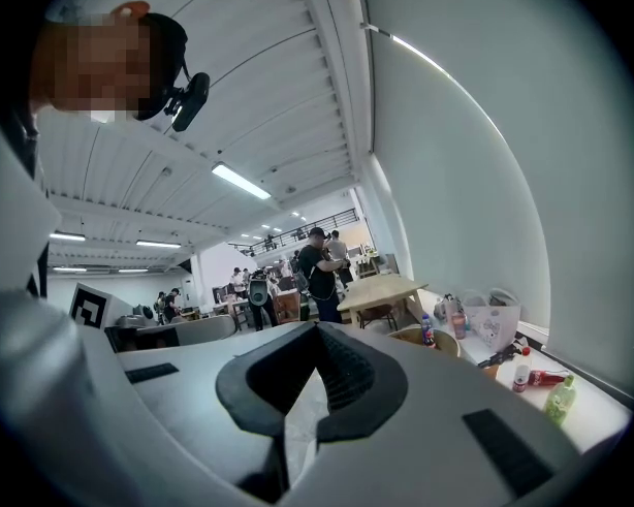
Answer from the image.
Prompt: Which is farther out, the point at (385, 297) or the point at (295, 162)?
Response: The point at (295, 162).

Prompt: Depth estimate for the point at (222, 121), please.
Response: Around 1.21 m.

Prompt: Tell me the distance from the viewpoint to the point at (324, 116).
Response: Around 1.56 m.

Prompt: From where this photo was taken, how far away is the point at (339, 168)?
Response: Around 2.83 m.

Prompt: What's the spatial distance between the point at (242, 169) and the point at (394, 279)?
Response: Around 2.63 m.

